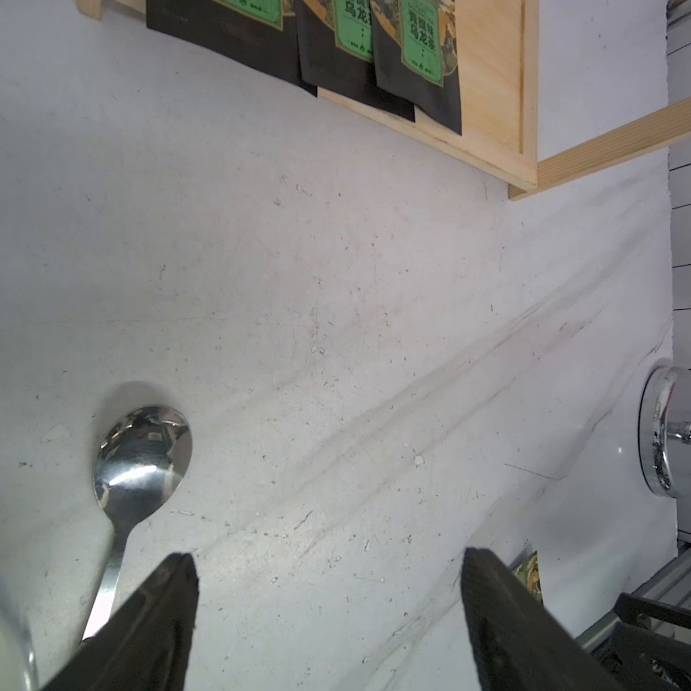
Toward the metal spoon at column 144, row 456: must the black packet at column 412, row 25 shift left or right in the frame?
Left.
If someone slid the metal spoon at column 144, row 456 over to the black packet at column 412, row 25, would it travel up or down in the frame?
Up.
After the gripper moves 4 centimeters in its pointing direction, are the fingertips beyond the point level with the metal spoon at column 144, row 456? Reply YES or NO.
NO.
